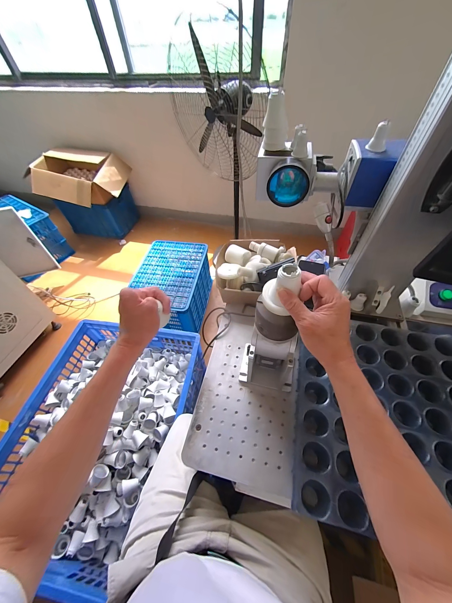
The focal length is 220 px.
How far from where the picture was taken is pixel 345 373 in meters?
0.28

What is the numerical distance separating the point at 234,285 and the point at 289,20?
1.70 meters

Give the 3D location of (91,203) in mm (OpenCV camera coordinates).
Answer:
(-1143, -832, 1899)

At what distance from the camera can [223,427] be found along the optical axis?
0.47 m

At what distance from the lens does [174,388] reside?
3.315 ft

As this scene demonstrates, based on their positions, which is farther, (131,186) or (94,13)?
(131,186)

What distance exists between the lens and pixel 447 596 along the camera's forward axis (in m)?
0.21

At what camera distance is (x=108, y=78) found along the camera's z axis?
1.77 m

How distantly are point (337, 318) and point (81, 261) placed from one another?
2567mm

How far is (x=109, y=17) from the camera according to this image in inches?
60.75

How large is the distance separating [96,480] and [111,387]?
760mm

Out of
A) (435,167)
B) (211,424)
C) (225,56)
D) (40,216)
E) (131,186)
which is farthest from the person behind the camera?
(131,186)

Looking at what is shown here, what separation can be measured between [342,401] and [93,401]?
0.32m

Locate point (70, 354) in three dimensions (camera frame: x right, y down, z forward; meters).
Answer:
(-0.756, 0.256, 1.087)

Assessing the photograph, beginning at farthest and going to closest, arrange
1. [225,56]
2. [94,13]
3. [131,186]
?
[131,186] → [94,13] → [225,56]

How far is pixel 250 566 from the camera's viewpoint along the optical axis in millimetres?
376

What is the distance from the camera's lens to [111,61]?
1.70 meters

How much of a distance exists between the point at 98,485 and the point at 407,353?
1043 mm

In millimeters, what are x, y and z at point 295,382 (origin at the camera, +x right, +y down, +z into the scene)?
(155, 181, 501)

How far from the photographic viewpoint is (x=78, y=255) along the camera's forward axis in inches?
89.44

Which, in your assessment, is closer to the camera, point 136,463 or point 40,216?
point 136,463

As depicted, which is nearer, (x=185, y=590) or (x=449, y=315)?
(x=185, y=590)

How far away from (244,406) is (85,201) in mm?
2151
